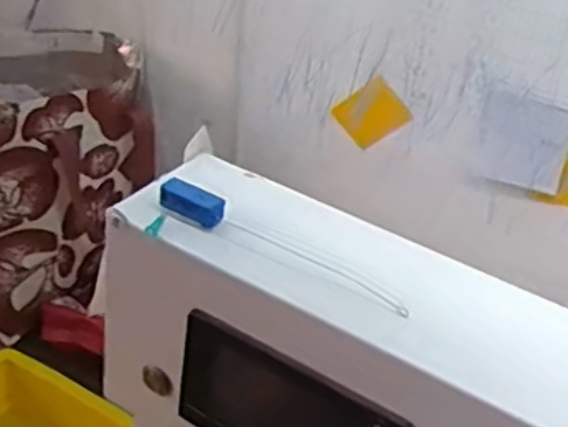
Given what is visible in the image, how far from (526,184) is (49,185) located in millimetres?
480

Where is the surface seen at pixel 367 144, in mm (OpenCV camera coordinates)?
(84, -70, 792)

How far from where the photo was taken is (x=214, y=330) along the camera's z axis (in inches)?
18.30

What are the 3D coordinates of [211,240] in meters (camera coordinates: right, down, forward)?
(-0.043, 0.016, 0.464)

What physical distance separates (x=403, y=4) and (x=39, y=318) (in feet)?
1.761

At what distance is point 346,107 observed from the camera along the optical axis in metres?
0.778

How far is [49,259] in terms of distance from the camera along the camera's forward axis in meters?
0.872

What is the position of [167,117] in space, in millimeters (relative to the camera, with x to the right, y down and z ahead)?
(-138, -114, 927)

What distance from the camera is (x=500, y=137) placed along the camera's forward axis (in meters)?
0.710

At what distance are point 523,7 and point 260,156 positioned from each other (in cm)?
34.2

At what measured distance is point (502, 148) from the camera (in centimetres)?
71.3

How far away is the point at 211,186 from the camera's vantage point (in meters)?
0.486

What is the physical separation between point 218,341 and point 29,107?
0.395 metres

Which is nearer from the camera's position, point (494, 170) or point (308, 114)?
point (494, 170)

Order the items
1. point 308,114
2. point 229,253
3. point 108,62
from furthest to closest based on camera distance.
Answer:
1. point 108,62
2. point 308,114
3. point 229,253

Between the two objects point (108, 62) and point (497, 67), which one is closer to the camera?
point (497, 67)

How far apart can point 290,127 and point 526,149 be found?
26.1cm

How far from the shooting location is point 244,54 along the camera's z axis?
0.849m

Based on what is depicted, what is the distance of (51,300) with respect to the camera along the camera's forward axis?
2.960 ft

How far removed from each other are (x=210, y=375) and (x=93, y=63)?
56.0cm

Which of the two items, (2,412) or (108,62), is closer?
(2,412)

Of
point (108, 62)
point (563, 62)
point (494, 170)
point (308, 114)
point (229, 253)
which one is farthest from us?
point (108, 62)

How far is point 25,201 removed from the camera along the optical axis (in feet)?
2.691
